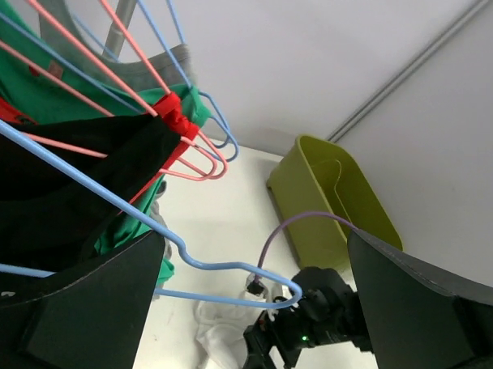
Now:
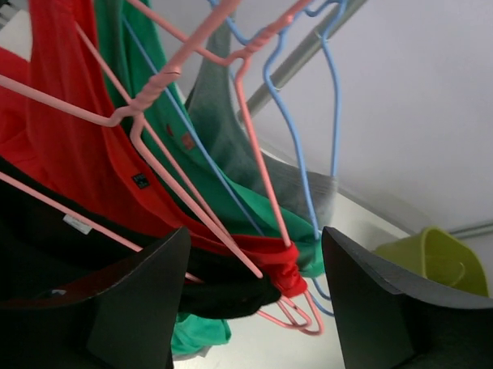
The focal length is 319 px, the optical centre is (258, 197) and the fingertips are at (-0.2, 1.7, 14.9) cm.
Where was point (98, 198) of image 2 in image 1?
out of view
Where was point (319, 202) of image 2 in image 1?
[182, 65]
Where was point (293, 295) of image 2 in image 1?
[191, 136]
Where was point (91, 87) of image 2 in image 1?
out of view
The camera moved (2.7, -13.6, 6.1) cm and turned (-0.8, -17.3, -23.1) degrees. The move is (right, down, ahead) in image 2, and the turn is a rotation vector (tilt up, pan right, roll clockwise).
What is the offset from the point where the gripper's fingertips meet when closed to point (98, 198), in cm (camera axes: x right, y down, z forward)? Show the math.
In image 1: out of view, so can't triangulate
Depth by eye ≈ 31.9 cm
Right of the camera = (x - centre x) · depth / focal length = (98 - 258) · 31.9 / 319 = -16.0 cm
Down from the camera = (y - centre y) · depth / focal length = (198 - 197) · 31.9 / 319 = 0.1 cm
From the fingertips = (right, down, depth) - fingertips = (-16.0, 0.1, 31.9) - (-0.2, 1.7, 14.9) = (-15.8, -1.6, 17.0) cm
Is that point where the fingertips would close? no
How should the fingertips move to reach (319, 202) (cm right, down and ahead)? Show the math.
In image 1: (182, 65)
Lens distortion: small
With the camera's turn undone = (182, 65) rotated by (0.8, 17.3, 23.1) degrees = (336, 60)
Parallax in y = 60 - 202 = -142 px
Pixels from centre = 60 - 197 = -137 px
Depth = (focal length · move down - pixels from centre · move ahead) / parallax = (319 · (-13.6) - (-137) · 6.1) / (-142) = (-4338.4 - (-835.7)) / (-142) = -3502.7 / (-142) = 24.7 cm
Right of the camera = (x - centre x) · depth / focal length = (319 - 258) · 24.7 / 319 = 4.7 cm
Down from the camera = (y - centre y) · depth / focal length = (202 - 197) · 24.7 / 319 = 0.4 cm
From the fingertips = (right, down, depth) - fingertips = (4.7, 0.4, 24.7) - (-0.2, 1.7, 14.9) = (4.9, -1.3, 9.8) cm
Is that point where the fingertips would close? no
